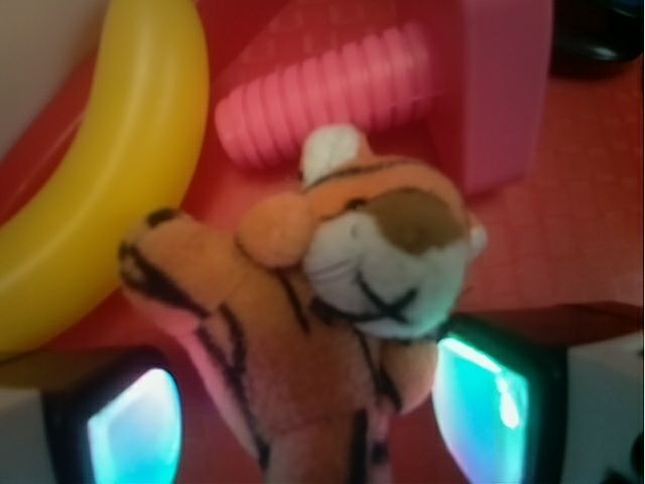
the spot at pixel <612, 54> z distance from camera (centimetres):
7
the pink screw at <333, 91> distance to camera (centimetres):
6
d(the spot at pixel <591, 61>, the spot at pixel <40, 207>) (centimetres):
13
